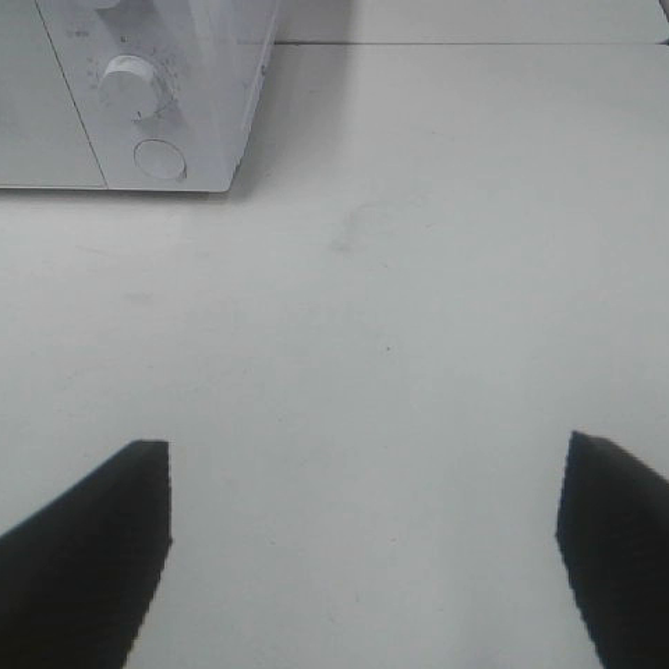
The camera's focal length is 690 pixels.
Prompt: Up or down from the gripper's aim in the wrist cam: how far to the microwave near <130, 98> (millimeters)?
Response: Target offset 38 mm up.

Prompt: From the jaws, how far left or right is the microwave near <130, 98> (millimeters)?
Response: For the microwave near <130, 98>: 142 mm left.

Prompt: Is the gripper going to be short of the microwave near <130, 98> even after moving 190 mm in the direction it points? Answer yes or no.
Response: yes

